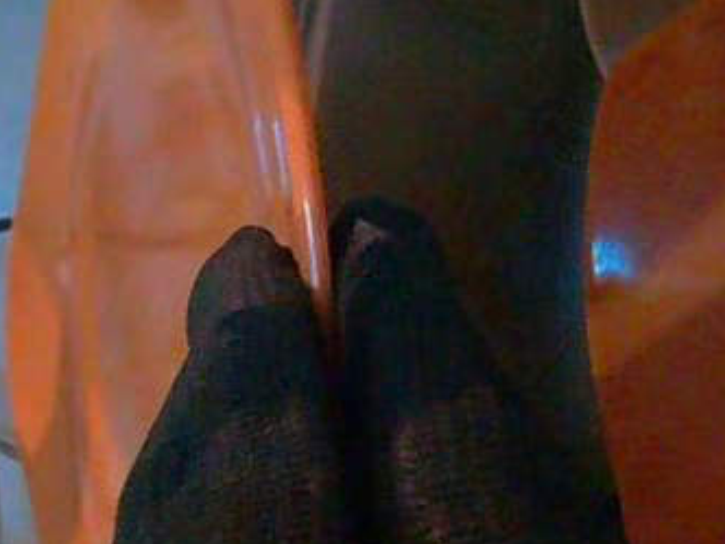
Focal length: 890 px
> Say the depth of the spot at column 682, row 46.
29.9 centimeters.
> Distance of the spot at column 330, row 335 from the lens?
8.4 centimeters.
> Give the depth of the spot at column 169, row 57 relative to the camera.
16.0 centimeters.
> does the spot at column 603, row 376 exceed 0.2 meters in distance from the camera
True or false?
True.
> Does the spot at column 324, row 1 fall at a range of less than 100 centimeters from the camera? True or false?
True.
